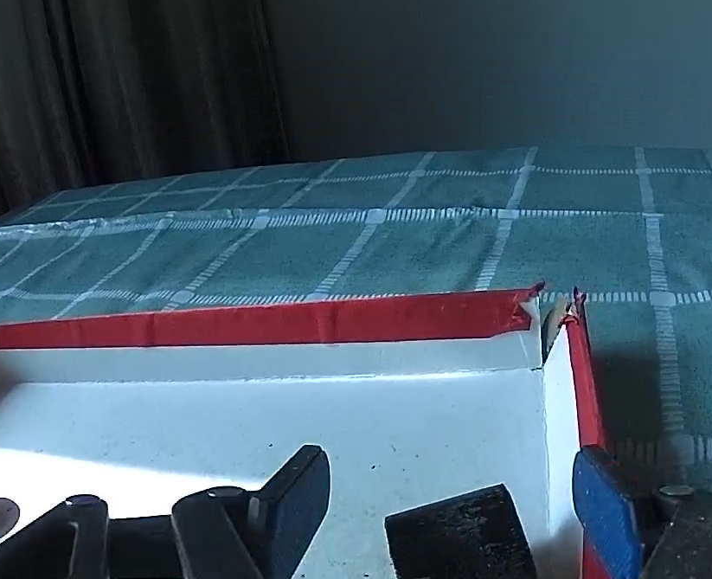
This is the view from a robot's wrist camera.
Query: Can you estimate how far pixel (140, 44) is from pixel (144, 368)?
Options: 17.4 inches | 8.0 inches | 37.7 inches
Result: 37.7 inches
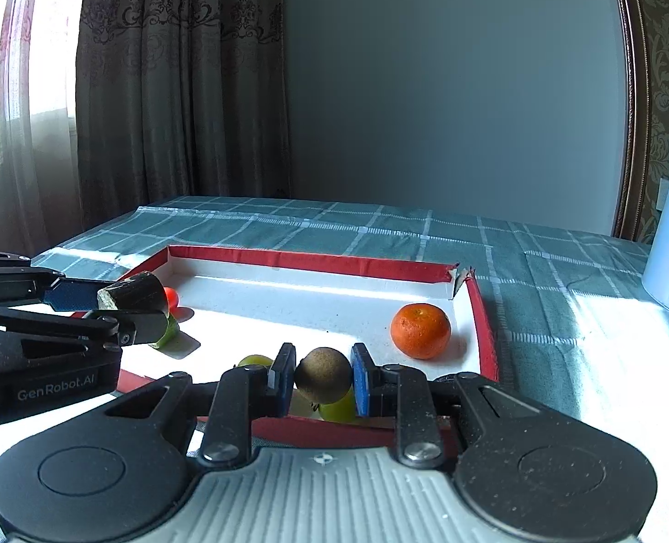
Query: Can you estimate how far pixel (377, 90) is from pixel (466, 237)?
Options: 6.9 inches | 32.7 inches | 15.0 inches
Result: 32.7 inches
